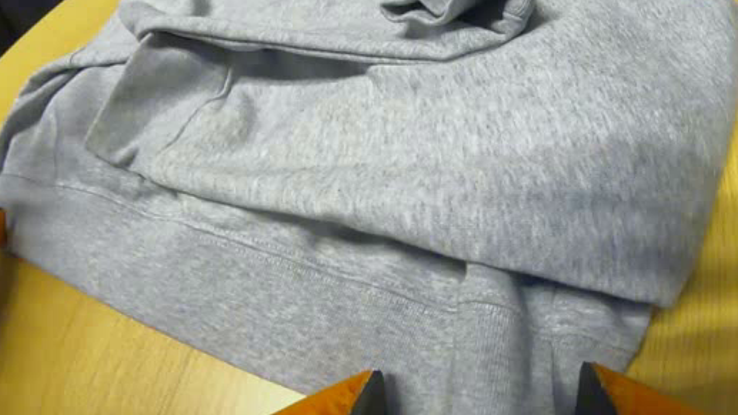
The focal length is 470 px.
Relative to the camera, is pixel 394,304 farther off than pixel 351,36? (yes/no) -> No
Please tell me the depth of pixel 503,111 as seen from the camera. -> ~16.4 cm
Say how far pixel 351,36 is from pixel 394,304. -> ~14.2 cm
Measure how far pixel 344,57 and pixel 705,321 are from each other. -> ~19.9 cm
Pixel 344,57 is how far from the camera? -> ~20.3 cm
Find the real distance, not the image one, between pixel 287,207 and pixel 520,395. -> ~11.0 cm
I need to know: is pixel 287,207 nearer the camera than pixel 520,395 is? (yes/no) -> No
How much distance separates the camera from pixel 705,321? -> ~12.9 cm
